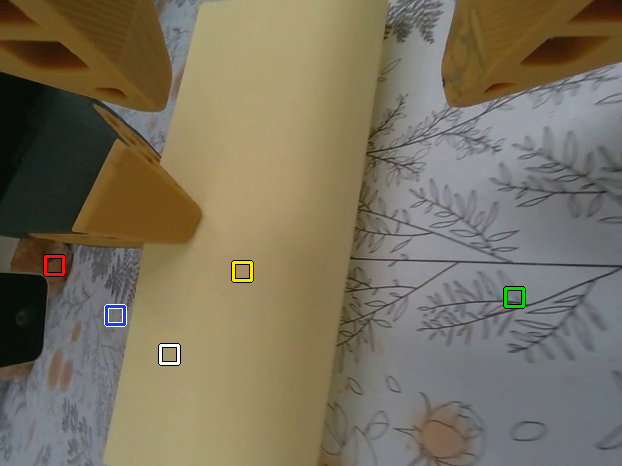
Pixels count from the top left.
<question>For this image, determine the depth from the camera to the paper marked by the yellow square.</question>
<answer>Approximately 0.133 meters</answer>
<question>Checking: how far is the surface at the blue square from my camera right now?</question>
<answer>Approximately 0.300 meters</answer>
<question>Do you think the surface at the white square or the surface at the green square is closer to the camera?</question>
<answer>The surface at the green square</answer>
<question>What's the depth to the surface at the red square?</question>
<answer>Approximately 0.412 meters</answer>
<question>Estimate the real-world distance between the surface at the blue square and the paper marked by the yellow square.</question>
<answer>Approximately 0.220 meters</answer>
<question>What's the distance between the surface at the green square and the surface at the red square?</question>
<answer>Approximately 0.457 meters</answer>
